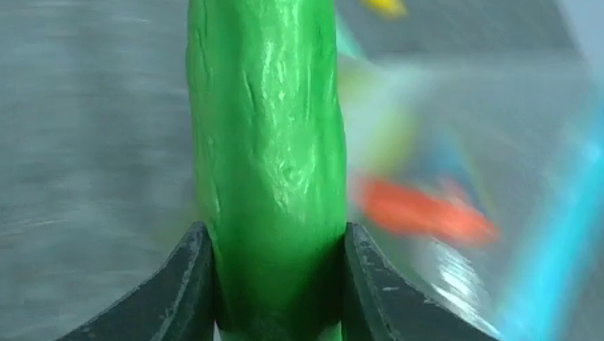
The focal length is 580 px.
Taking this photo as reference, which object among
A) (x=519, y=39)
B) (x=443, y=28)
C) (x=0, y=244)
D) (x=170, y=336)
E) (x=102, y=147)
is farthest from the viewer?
(x=519, y=39)

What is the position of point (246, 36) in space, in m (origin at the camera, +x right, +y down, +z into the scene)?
(-0.011, -0.026, 0.110)

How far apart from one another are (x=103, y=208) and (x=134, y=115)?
75 mm

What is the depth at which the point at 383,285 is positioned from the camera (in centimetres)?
9.7

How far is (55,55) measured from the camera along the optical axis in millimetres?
402

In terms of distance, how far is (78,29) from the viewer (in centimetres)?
41.8

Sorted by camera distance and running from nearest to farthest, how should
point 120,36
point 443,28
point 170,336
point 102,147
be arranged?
point 170,336 < point 102,147 < point 120,36 < point 443,28

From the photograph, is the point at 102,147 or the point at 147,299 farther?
the point at 102,147

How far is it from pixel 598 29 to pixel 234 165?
905mm

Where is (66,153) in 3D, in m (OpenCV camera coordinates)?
(-0.160, -0.011, 0.385)

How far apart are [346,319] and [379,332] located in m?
0.010

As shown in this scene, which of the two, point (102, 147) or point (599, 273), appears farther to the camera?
point (599, 273)

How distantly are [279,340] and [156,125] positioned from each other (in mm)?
330

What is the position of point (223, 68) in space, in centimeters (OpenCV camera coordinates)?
(-1.6, -2.0, 11.3)

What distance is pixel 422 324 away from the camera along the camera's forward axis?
0.265 ft

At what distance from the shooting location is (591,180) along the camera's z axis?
11.19 inches

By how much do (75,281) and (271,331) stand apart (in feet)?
0.918

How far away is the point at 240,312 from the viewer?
123mm

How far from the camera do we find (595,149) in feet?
0.930

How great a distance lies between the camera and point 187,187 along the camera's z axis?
0.427 meters

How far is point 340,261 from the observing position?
0.395 ft

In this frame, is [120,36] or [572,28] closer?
[120,36]

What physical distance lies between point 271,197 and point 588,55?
896 millimetres
